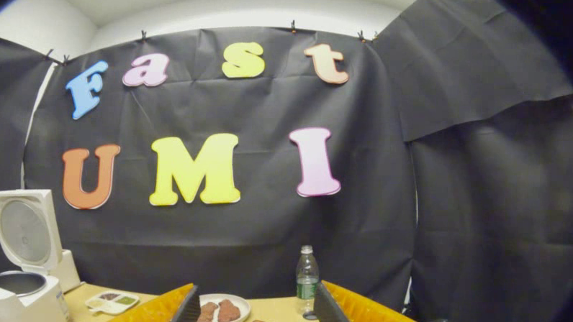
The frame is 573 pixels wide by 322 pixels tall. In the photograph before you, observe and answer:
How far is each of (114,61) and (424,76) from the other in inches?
59.18

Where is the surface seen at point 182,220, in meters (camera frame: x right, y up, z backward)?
(-0.394, -0.249, -0.784)

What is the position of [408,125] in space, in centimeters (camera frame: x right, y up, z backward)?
(57.1, 20.9, -96.2)

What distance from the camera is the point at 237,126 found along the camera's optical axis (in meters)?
0.925

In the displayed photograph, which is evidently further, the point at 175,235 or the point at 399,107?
the point at 399,107

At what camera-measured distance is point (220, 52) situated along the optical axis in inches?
39.83

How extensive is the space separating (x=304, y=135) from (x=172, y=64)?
2.483ft

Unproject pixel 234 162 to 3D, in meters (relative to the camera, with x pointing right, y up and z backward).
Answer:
(-0.201, -0.006, -0.879)

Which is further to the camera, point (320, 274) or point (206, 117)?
point (206, 117)

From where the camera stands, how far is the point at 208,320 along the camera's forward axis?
44.1 cm

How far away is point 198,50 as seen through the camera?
3.276 ft

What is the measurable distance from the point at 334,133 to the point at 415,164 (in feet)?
1.338

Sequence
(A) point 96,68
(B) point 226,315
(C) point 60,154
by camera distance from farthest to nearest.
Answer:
1. (A) point 96,68
2. (C) point 60,154
3. (B) point 226,315

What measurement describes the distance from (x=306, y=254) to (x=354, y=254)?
0.360 metres

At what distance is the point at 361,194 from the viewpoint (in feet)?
2.941

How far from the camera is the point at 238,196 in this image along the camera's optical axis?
844mm

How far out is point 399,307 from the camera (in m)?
0.782

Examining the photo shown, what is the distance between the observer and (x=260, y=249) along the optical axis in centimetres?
78.7

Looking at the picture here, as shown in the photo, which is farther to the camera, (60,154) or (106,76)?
(106,76)

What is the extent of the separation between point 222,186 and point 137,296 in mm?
580

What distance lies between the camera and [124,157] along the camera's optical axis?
77.9cm

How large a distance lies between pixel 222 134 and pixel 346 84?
0.644 meters

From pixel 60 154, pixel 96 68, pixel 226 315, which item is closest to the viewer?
pixel 226 315
